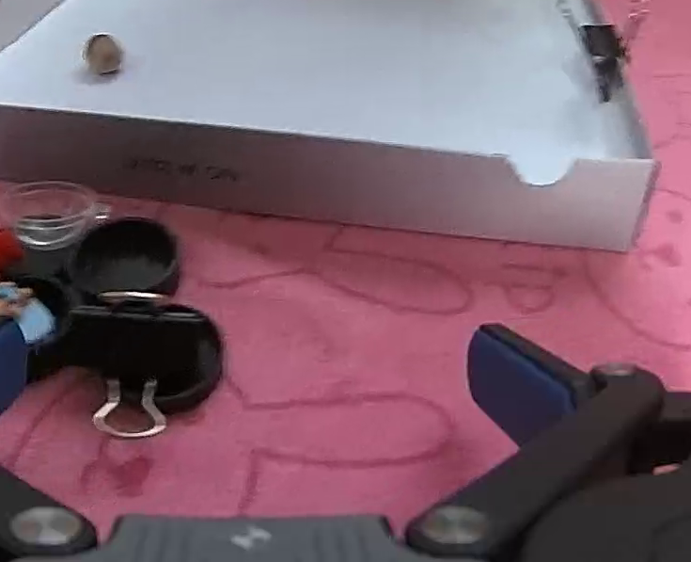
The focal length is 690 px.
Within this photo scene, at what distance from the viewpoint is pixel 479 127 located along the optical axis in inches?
10.51

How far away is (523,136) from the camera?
0.262 meters

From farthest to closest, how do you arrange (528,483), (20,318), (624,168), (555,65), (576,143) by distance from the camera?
(555,65) → (576,143) → (624,168) → (20,318) → (528,483)

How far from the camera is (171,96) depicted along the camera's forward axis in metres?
0.287

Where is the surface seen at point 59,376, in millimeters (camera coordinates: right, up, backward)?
(-77, -28, -180)

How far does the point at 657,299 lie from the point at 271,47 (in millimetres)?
215

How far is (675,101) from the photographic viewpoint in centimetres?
29.2

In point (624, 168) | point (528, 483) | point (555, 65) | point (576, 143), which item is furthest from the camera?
point (555, 65)

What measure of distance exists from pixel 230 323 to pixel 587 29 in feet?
0.610

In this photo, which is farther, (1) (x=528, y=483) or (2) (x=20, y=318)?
(2) (x=20, y=318)

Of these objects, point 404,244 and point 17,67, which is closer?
point 404,244

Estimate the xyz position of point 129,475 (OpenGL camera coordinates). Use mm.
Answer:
(-51, -49, -160)

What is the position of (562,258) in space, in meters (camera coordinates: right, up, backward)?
(0.069, 0.005, -0.217)

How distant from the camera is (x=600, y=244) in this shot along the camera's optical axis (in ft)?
0.709

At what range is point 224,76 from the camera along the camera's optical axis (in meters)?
0.301

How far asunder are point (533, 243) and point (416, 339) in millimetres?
56

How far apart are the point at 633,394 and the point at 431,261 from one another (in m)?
0.130

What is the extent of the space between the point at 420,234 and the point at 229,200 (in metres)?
0.063

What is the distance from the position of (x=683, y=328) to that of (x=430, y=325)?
0.078 metres

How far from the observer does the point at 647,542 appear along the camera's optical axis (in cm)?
5.8

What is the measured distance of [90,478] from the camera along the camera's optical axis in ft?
0.520

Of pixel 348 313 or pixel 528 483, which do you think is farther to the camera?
pixel 348 313

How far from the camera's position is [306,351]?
0.191m
